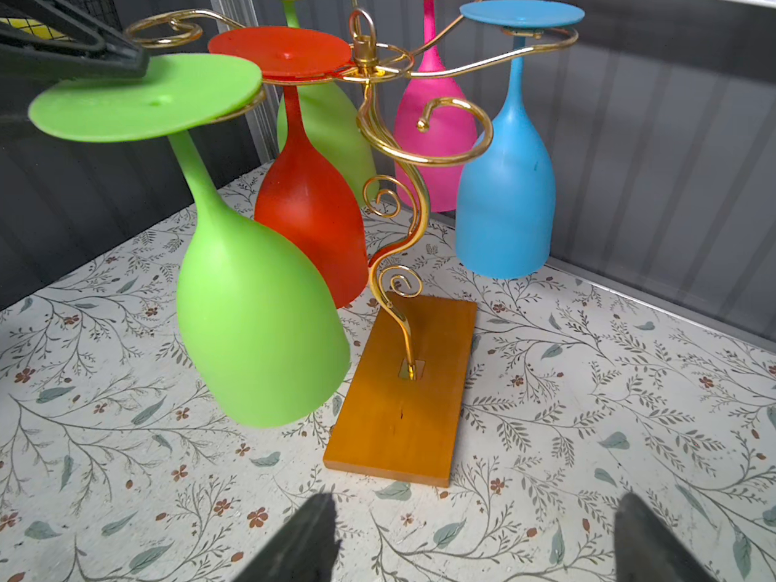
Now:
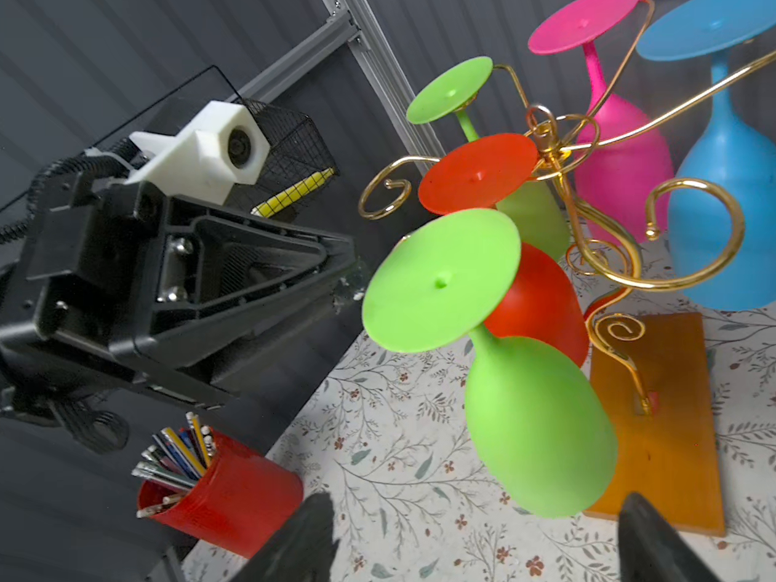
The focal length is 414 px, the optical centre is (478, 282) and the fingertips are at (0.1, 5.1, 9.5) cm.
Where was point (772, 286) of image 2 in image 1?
[521, 261]
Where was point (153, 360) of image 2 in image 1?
out of view
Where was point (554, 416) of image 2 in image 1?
[279, 309]
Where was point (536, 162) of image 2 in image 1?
[348, 66]
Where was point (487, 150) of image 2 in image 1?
[301, 38]
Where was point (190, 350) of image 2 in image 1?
out of view
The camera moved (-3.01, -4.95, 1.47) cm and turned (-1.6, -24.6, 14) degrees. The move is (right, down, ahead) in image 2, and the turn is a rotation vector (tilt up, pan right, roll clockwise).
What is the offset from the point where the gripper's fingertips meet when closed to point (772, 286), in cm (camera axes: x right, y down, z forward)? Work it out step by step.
Match in image 1: (521, 261)
Lens distortion: small
Without the rotation = (521, 261) rotated by (1.6, 24.6, -14) degrees = (711, 210)
Disparity in y = 210 - 286 = -76 px
Pixels from centre = 210 - 282 = -72 px
Depth = (focal length * move down - pixels from centre * move ahead) / disparity = (414 * (-4.95) - (-72) * 1.47) / (-76) = (-2049.3 - (-105.84)) / (-76) = -1943.46 / (-76) = 25.6 cm
Right of the camera = (x - centre x) * depth / focal length = (772 - 478) * 25.6 / 414 = 18.2 cm
Down from the camera = (y - centre y) * depth / focal length = (286 - 282) * 25.6 / 414 = 0.2 cm
From the fingertips = (right, down, depth) - fingertips = (18.2, 0.2, 25.6) - (0.1, 5.1, 9.5) = (18.1, -4.9, 16.1) cm
Between the fingers? no
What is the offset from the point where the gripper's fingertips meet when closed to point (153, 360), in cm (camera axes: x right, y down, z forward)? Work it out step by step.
Match in image 1: out of view, so can't triangulate
Depth by eye ~ 14.8 cm
Right of the camera ~ -11.6 cm
Down from the camera ~ 2.6 cm
From the fingertips = (right, down, depth) - fingertips = (-11.6, 2.6, 14.8) - (0.1, 5.1, 9.5) = (-11.7, -2.5, 5.3) cm
Between the fingers? no
